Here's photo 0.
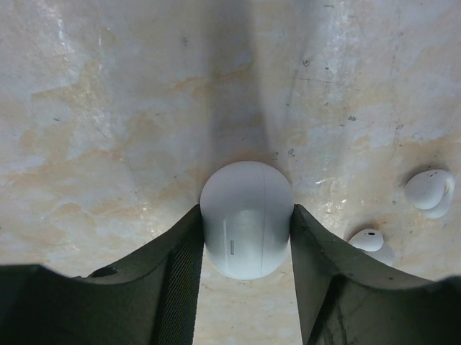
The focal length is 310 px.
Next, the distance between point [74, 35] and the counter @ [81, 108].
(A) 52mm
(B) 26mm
B

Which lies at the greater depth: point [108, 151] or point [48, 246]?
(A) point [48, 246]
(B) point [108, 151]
A

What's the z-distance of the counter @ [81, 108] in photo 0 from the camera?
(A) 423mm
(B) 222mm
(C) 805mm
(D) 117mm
D

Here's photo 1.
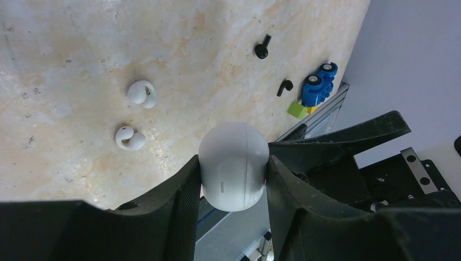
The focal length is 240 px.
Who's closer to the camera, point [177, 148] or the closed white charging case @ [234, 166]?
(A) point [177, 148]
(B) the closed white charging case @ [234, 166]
B

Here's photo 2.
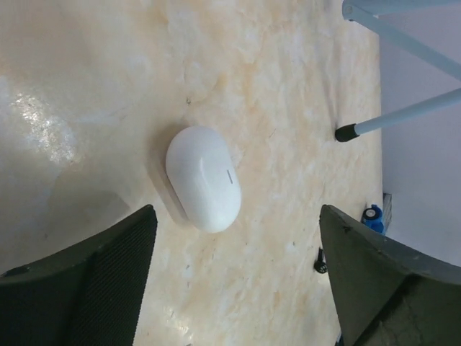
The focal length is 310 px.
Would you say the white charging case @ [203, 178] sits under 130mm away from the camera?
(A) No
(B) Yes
A

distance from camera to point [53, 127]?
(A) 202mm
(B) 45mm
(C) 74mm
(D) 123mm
D

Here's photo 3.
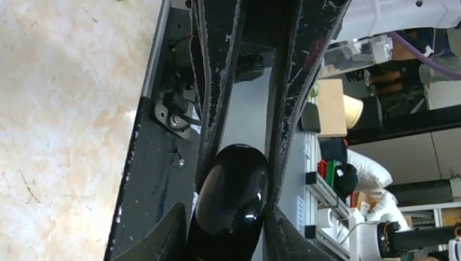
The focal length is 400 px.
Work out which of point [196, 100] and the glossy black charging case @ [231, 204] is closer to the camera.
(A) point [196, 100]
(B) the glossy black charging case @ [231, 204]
B

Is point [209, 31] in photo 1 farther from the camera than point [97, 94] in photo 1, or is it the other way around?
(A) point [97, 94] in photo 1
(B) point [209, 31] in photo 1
B

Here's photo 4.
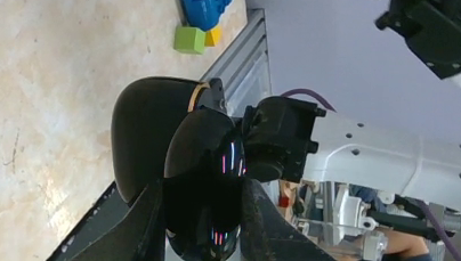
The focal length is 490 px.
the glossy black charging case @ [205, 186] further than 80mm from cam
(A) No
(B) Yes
B

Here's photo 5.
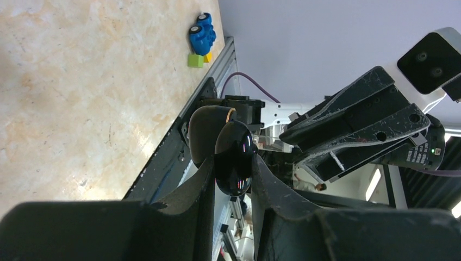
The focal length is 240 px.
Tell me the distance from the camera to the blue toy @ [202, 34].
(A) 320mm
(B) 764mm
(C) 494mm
C

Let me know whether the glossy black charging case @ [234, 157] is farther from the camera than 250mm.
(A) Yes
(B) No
B

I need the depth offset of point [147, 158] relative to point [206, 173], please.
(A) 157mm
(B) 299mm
B

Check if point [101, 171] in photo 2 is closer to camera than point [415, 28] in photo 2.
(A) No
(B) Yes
B

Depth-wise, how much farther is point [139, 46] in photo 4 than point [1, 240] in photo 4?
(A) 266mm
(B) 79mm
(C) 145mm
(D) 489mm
C

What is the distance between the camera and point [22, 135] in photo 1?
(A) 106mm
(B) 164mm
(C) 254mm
B

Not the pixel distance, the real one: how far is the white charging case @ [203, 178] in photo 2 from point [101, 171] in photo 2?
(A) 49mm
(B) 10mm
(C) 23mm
A

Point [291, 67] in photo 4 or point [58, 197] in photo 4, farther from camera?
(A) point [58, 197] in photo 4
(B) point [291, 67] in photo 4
B

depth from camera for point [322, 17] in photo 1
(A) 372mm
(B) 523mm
A

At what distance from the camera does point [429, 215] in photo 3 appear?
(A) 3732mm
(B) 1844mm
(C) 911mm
A

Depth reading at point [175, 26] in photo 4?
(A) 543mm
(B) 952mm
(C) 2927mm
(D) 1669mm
A

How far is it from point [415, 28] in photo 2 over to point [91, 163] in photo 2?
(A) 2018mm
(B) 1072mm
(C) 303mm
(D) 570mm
D

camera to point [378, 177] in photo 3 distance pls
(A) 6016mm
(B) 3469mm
B

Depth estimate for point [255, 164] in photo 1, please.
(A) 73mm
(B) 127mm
B

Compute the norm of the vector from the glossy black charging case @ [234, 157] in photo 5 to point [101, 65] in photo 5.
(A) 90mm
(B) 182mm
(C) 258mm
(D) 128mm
C

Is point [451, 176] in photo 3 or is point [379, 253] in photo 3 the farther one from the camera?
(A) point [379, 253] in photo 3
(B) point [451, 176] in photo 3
B

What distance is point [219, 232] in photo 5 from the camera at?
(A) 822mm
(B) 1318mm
A

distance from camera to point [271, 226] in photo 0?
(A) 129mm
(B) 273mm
A

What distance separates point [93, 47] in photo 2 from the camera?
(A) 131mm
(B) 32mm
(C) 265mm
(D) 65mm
A

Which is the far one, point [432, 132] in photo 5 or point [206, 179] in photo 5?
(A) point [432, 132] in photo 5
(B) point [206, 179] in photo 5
A

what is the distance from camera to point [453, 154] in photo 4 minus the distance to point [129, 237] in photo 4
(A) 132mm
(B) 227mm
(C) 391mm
C

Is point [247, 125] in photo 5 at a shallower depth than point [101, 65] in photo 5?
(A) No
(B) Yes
A

